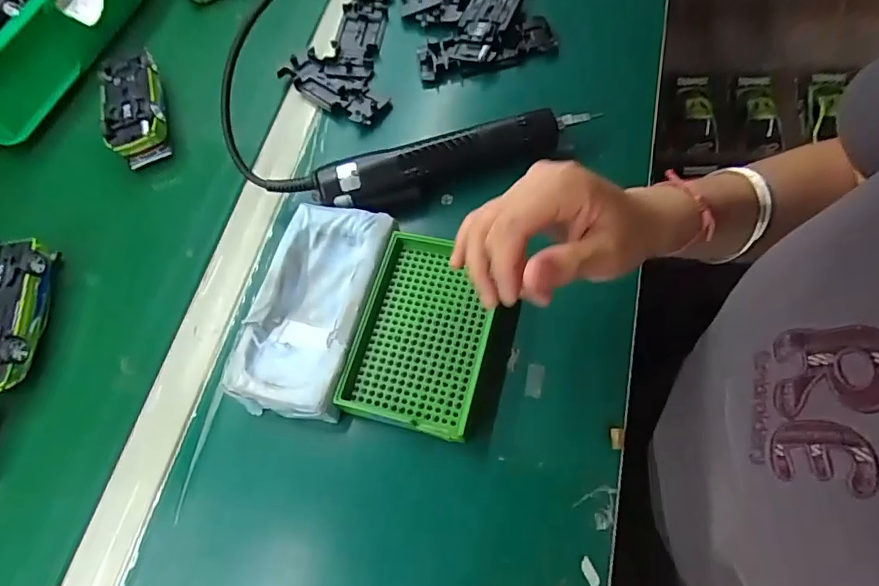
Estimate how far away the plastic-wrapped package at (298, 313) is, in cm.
39.6
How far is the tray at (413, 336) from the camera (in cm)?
37.6
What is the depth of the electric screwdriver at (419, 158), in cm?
43.0
